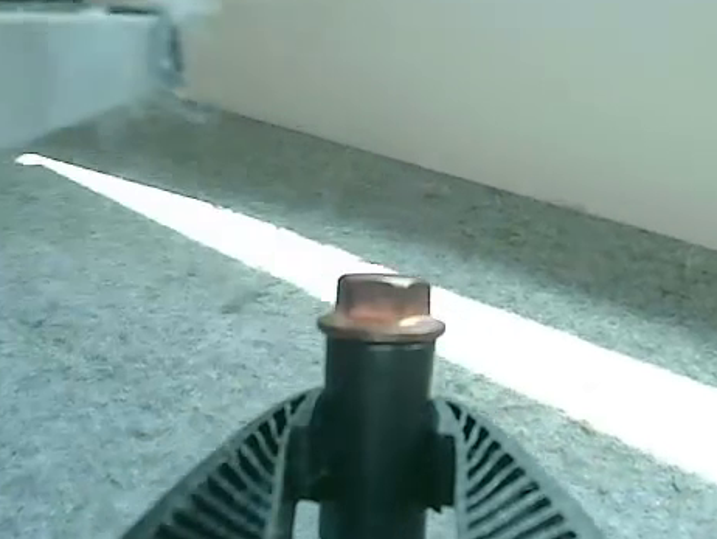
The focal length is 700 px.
[INFO] the copper-coloured hex-headed metal bolt located at (381, 305) camera range: 115 millimeters
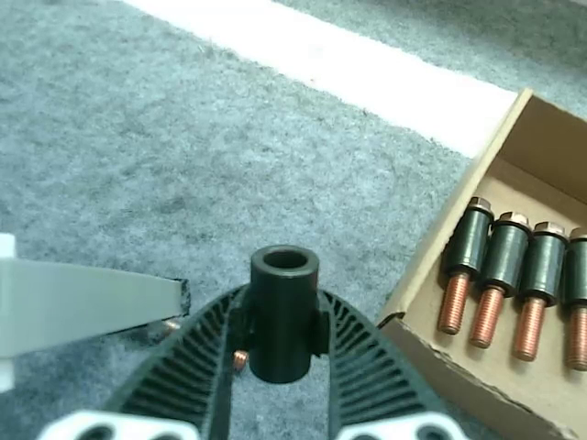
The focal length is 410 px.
[INFO] the spot at pixel (513, 279) camera range: 203 millimeters
